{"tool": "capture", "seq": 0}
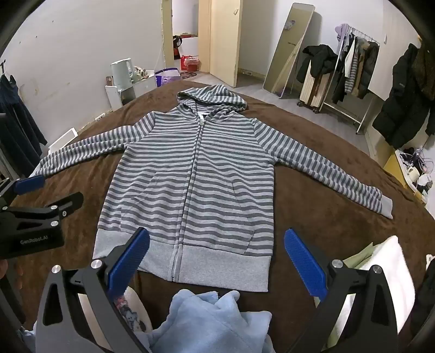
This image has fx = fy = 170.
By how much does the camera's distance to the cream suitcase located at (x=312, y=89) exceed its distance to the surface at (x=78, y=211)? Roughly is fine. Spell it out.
one hundred ten centimetres
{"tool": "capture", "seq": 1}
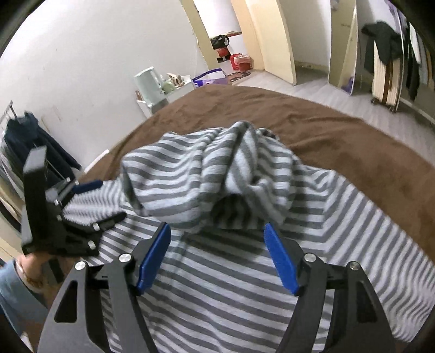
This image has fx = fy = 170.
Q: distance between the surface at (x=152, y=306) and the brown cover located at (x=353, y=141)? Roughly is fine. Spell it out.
forty centimetres
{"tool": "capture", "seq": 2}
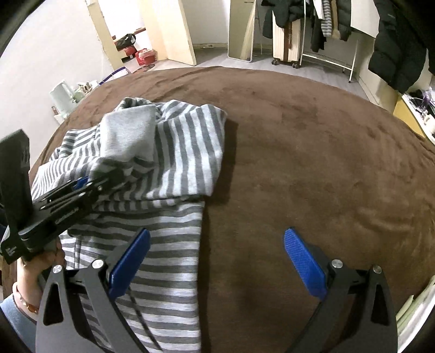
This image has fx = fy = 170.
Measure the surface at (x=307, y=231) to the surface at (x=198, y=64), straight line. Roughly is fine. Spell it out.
one hundred eighty-eight centimetres
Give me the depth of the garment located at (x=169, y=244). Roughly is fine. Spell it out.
seventeen centimetres
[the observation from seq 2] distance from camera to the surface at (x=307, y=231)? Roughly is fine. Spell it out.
sixteen centimetres
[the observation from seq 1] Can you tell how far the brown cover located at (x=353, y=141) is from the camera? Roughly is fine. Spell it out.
twenty-two centimetres
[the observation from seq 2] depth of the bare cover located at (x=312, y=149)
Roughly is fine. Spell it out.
twenty-one centimetres
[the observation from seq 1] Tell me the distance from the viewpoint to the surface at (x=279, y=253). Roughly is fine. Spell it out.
nine centimetres
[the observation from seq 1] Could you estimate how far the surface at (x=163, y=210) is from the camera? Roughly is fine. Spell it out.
sixteen centimetres
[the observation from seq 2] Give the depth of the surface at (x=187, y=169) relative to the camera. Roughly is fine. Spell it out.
twenty centimetres
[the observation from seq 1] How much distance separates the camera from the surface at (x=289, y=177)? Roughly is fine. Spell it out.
seventeen centimetres
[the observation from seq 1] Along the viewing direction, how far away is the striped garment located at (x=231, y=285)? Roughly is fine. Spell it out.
sixteen centimetres
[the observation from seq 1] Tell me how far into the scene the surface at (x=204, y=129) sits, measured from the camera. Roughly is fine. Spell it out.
thirty-seven centimetres
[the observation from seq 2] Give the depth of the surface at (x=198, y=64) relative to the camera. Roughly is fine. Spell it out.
one hundred forty-eight centimetres
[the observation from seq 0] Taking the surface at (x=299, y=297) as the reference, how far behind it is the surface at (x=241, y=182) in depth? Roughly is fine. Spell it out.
fifteen centimetres
